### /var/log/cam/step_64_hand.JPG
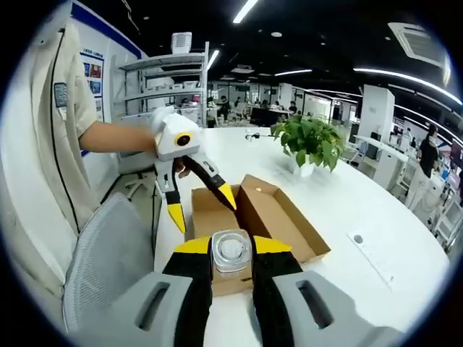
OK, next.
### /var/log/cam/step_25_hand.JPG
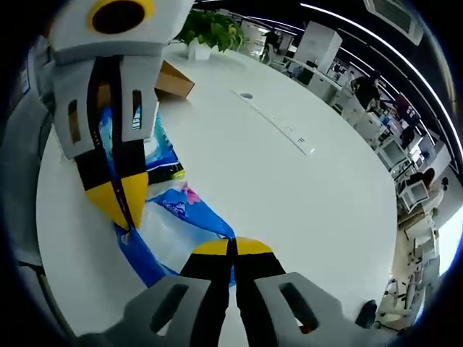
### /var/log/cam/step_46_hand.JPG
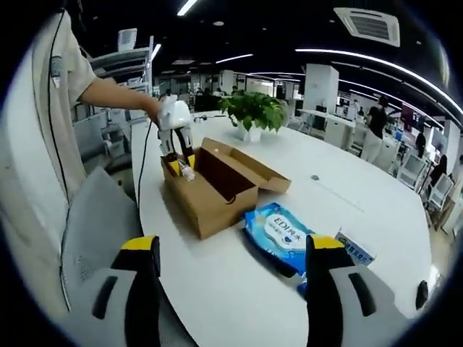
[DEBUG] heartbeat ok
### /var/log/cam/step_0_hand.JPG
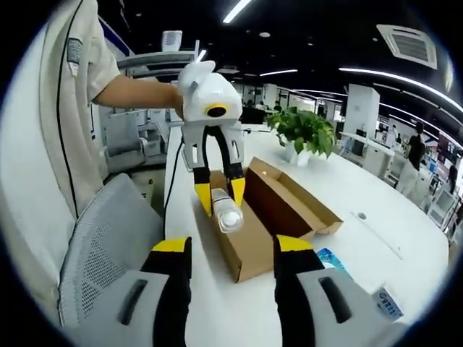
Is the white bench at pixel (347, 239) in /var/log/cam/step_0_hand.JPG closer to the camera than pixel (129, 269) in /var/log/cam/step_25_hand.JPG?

no

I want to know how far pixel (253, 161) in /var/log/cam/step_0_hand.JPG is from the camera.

48.0 centimeters

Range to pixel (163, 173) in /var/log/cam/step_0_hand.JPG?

214.2 centimeters

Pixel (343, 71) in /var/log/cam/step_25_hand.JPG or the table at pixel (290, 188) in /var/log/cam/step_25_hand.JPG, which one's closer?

the table at pixel (290, 188) in /var/log/cam/step_25_hand.JPG

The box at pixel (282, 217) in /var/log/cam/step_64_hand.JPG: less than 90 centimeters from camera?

yes

